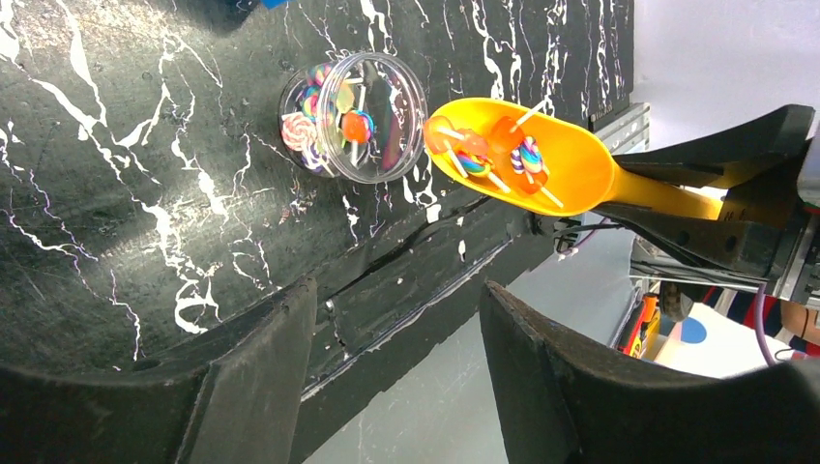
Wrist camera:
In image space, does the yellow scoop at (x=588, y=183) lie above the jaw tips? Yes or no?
Yes.
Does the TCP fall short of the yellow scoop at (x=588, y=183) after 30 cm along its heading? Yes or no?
No
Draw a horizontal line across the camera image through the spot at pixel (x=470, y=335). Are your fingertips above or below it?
The fingertips appear above the spot at pixel (x=470, y=335) in the camera image.
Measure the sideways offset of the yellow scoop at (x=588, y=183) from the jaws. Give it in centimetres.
12.2 cm right to line up with the yellow scoop at (x=588, y=183).
